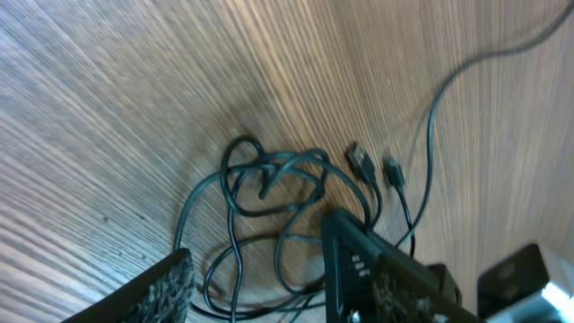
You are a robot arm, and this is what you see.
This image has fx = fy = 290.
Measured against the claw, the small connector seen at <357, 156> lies right.
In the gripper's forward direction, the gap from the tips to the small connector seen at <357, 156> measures 4.1 in.
